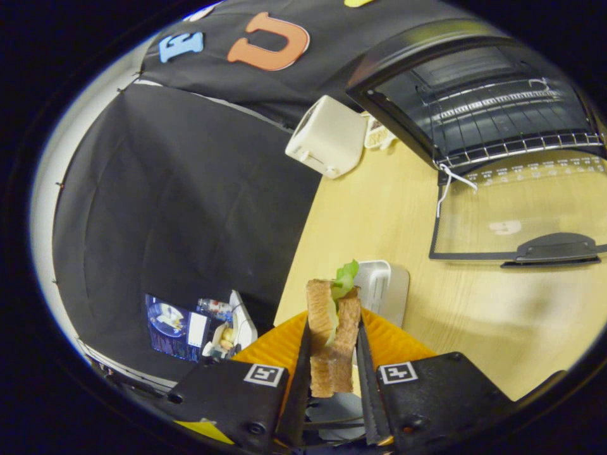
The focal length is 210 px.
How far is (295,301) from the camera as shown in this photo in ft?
1.410

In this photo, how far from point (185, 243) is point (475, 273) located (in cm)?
107.8

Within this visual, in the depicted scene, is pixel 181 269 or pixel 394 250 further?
pixel 181 269

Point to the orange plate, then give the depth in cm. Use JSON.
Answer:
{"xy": [389, 344], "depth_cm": 8.1}

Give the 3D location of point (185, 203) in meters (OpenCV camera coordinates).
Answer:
(-0.572, -0.137, 0.877)

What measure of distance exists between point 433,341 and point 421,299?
2.43 inches

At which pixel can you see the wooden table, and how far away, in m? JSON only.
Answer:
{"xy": [379, 209], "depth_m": 0.340}

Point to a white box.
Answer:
[382, 288]

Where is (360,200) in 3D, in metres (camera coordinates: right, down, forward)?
(0.112, -0.062, 0.400)

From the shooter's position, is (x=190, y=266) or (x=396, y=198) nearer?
(x=396, y=198)

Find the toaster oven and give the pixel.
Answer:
(481, 105)

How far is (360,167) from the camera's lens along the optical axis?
1.457 feet

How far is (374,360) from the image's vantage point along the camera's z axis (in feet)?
0.226

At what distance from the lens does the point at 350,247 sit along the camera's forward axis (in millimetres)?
362

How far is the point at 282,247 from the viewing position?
1.004 metres

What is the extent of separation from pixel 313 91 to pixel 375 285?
709mm

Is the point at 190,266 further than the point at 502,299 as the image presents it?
Yes

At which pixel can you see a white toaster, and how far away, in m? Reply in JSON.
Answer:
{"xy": [329, 135], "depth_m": 0.387}

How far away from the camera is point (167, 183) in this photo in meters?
0.817

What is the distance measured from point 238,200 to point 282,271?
465mm

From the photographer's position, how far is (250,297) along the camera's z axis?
1.036 metres

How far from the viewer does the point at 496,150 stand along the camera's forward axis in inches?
5.70
